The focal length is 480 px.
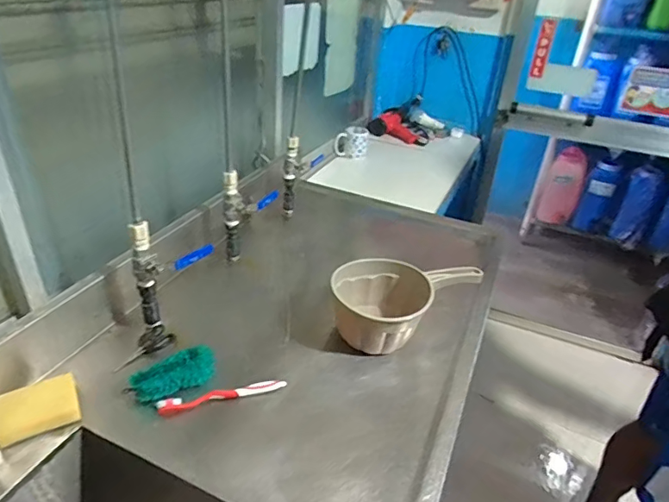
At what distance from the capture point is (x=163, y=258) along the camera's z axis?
3.435ft

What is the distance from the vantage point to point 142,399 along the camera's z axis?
696 millimetres

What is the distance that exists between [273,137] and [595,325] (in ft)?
6.330

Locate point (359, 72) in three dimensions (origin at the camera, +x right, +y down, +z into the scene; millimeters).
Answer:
(96, -698, 1866)

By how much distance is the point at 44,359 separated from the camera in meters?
0.737

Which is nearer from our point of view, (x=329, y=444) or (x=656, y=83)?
(x=329, y=444)

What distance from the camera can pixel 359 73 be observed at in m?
1.875

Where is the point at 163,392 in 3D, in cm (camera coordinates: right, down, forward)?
(-25.0, 20.5, 69.8)

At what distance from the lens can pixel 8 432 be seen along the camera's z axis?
24.86 inches

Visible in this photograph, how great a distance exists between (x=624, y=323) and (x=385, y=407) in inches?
81.07

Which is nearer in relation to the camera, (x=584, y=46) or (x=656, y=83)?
(x=656, y=83)

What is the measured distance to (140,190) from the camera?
102.7cm

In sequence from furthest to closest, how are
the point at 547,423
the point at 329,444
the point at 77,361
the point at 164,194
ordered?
1. the point at 547,423
2. the point at 164,194
3. the point at 77,361
4. the point at 329,444

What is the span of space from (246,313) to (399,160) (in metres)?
0.892

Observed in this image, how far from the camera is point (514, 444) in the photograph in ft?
5.770

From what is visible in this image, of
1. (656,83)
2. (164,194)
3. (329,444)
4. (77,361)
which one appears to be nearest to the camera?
(329,444)

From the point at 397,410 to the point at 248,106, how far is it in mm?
814

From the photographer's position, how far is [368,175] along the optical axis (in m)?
1.664

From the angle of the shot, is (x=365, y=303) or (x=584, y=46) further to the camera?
(x=584, y=46)

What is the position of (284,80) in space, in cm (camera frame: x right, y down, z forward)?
(-13.0, -44.0, 123.7)

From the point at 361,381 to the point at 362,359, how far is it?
0.039 metres

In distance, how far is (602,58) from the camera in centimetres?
235.2

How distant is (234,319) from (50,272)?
400mm
